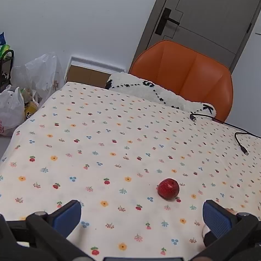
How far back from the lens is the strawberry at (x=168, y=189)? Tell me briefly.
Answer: Approximately 23 centimeters.
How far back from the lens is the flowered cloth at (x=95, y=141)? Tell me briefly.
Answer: Approximately 29 centimeters.
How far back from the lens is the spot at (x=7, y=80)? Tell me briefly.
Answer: Approximately 147 centimeters.
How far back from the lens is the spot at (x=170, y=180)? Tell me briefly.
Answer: Approximately 23 centimeters.
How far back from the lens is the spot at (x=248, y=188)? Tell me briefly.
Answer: Approximately 31 centimeters.
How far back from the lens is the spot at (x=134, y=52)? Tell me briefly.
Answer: Approximately 162 centimeters.
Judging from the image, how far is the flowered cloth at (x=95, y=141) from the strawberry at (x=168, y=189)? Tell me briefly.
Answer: ~12 centimeters
